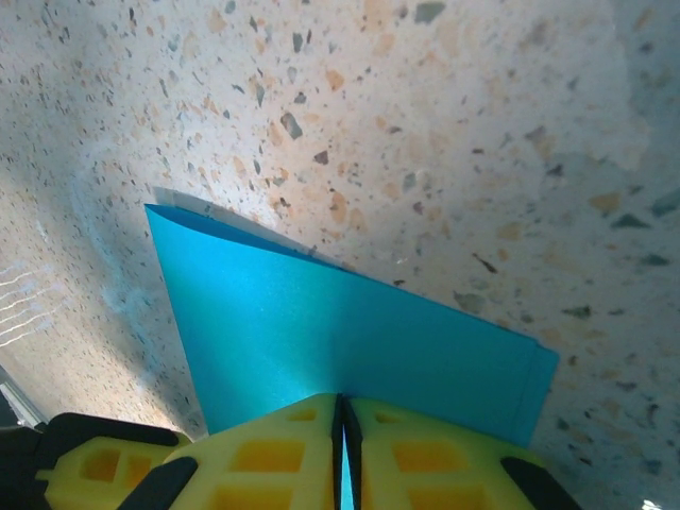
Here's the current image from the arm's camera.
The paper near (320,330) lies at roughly 8.4 centimetres from the camera.
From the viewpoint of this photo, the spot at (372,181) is 6.4 centimetres away.
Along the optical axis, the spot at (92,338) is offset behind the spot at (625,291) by 15.3 centimetres.
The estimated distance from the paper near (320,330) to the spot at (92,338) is 16.7 centimetres.
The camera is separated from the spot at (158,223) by 10.5 centimetres.
